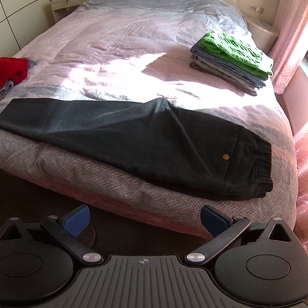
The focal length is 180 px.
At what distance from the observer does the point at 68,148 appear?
389 millimetres

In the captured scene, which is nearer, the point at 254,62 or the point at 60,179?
the point at 60,179

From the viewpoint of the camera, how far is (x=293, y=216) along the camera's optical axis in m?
0.35

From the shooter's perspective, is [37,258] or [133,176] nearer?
[37,258]

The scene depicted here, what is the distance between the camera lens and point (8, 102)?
530 millimetres

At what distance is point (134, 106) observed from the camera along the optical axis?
1.594 ft

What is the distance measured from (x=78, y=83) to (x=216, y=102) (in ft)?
1.62

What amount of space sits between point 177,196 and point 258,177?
0.19m

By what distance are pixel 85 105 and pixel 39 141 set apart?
0.558ft

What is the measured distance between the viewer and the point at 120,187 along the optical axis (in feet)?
1.22

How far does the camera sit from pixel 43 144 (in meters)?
0.41

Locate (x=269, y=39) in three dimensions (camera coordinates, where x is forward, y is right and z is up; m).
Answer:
(1.256, 1.209, 1.209)

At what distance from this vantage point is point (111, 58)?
677 mm

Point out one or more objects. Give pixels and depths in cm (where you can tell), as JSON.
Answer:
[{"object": "pink curtain", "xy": [296, 43]}, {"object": "dark trousers", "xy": [144, 142], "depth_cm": 42.6}]

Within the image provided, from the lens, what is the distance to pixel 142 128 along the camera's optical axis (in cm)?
45.2

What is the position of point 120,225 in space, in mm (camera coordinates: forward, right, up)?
(856, -172, -372)

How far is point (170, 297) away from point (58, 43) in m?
1.14

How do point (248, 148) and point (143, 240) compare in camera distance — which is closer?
point (248, 148)
